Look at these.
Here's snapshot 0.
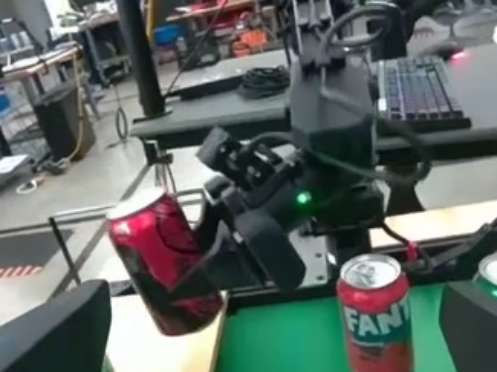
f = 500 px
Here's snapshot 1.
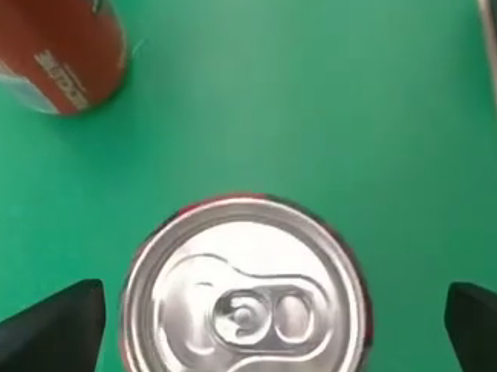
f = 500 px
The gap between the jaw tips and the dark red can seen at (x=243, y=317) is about 0.9 centimetres.
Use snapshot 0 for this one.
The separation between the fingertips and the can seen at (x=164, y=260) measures 30.4 centimetres.
